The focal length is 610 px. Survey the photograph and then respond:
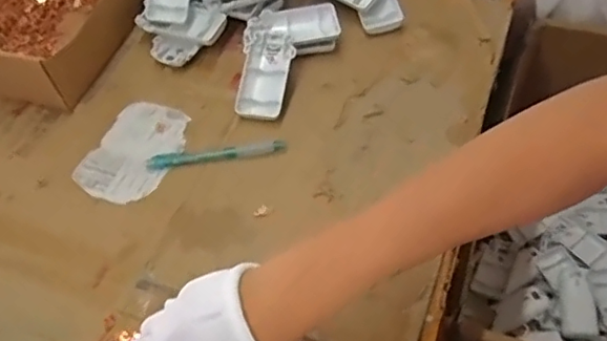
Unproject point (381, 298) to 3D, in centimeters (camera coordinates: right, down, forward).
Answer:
(6.3, 10.3, 48.8)

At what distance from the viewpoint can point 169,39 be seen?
64.7 cm

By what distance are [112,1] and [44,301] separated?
0.318 metres

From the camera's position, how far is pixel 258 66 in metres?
0.614

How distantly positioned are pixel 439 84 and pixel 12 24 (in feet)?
1.527

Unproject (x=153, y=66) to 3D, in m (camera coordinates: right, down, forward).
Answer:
(-0.156, -0.109, 0.645)

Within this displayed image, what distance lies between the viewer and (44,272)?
518 mm

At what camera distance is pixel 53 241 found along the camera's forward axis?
0.535m

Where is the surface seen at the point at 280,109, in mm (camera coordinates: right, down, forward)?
(-21, -59, 593)

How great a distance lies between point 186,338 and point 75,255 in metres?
0.183

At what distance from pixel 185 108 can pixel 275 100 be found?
0.313 feet

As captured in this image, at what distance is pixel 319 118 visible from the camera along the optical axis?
1.961ft

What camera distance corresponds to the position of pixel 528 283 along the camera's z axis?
2.620 ft

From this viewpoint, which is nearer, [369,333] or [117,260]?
[369,333]

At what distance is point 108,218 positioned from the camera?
0.548 meters

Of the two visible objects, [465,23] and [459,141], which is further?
[465,23]

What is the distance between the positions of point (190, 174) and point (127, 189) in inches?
2.28

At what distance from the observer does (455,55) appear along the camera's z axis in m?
0.640

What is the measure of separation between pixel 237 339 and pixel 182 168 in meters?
0.224

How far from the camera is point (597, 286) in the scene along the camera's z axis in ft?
2.444

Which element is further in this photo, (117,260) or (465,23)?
(465,23)

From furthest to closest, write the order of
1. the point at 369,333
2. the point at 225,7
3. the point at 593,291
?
1. the point at 593,291
2. the point at 225,7
3. the point at 369,333

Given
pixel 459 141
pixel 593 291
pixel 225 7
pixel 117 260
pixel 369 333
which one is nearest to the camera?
pixel 369 333
